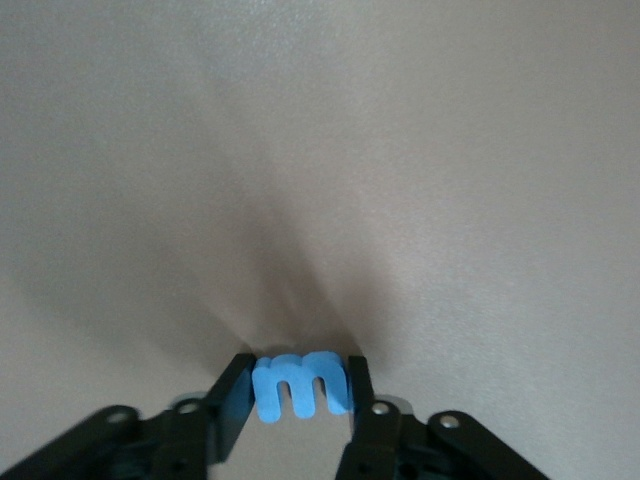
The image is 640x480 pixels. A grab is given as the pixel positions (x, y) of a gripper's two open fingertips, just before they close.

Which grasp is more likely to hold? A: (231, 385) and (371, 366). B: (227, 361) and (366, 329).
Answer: A

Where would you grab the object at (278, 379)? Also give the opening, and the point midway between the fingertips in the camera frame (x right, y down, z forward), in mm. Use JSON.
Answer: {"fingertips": [[295, 325], [308, 434]], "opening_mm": 47, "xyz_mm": [-8, 54, 153]}

